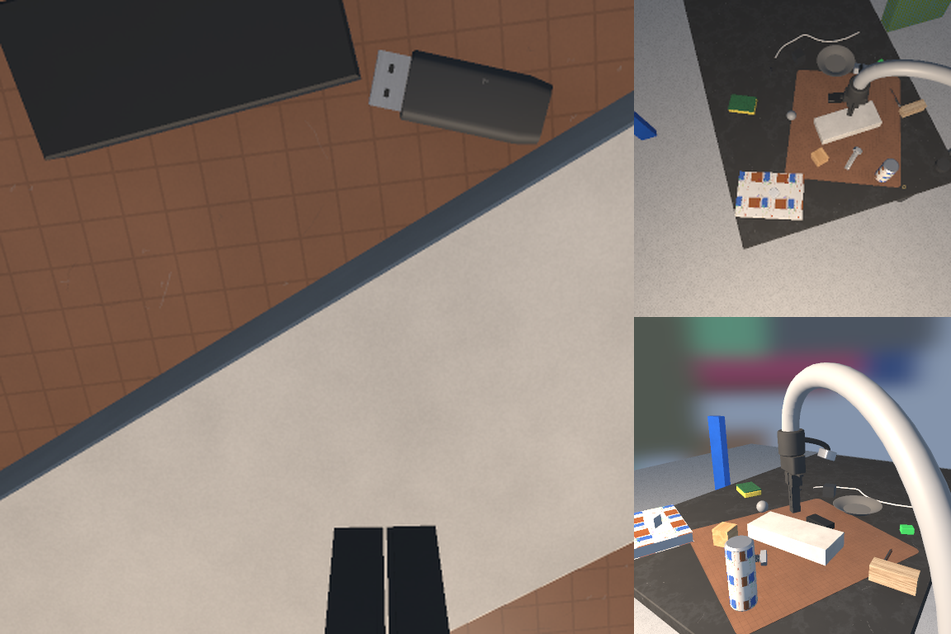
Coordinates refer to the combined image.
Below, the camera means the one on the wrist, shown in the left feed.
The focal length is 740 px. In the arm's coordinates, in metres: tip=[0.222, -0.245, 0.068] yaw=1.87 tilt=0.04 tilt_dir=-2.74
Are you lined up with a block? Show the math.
Block: at (164, 58)
Where the gripper would land: (384, 467)
Offset right in the image ≈ -0.051 m
Offset up in the image ≈ 0.103 m
Image right, in the arm's axes = (cos(yaw), sin(yaw)) = (cos(1.87), sin(1.87)) = (-0.295, 0.956)
Image up, in the arm's axes = (-sin(yaw), cos(yaw)) = (-0.956, -0.295)
Move = offset right * image right + offset up * image up = -0.051 * (-0.295, 0.956) + 0.103 * (-0.956, -0.295) = (-0.083, -0.079) m
Goal = tip + move = (0.222, -0.245) + (-0.083, -0.079) = (0.139, -0.324) m
Length of the move = sqrt((-0.083)^2 + (-0.079)^2) = 0.115 m
Lined up (within 0.02 m)? 0.115 >= 0.02, so no
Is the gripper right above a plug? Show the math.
Plug: at (461, 96)
Where the gripper would land: (384, 467)
Offset right in the image ≈ 0.023 m
Offset up in the image ≈ 0.092 m
Image right, in the arm's axes = (cos(yaw), sin(yaw)) = (cos(1.87), sin(1.87)) = (-0.295, 0.956)
Image up, in the arm's axes = (-sin(yaw), cos(yaw)) = (-0.956, -0.295)
Move = offset right * image right + offset up * image up = 0.023 * (-0.295, 0.956) + 0.092 * (-0.956, -0.295) = (-0.095, -0.005) m
Goal = tip + move = (0.222, -0.245) + (-0.095, -0.005) = (0.127, -0.250) m
Length of the move = sqrt((-0.095)^2 + (-0.005)^2) = 0.095 m
Lined up (within 0.02 m)? 0.095 >= 0.02, so no
